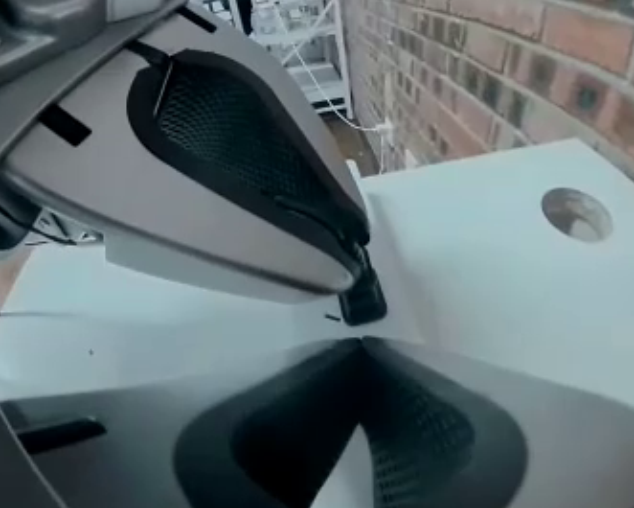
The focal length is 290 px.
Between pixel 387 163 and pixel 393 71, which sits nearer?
pixel 393 71

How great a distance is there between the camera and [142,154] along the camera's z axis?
0.08 meters

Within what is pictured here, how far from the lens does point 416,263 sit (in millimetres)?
173

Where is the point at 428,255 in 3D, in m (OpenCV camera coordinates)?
(0.069, 0.003, 0.174)

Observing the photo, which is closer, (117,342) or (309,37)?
(117,342)

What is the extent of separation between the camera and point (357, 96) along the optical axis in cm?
142.2

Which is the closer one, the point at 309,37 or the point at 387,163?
the point at 387,163

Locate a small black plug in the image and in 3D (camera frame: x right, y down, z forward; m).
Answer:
[359, 300], at (0.018, 0.020, 0.127)

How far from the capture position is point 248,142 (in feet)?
0.40

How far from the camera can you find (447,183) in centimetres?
21.0

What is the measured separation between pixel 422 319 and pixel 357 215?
2.89 inches

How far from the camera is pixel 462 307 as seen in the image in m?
0.15

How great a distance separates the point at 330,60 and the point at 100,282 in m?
2.57

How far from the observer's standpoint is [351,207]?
4.59 inches

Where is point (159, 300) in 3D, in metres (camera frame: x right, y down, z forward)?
(-0.106, 0.034, 0.194)

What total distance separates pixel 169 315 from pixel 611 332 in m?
0.26

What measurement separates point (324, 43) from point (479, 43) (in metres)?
2.29

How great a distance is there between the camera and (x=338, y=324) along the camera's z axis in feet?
0.44
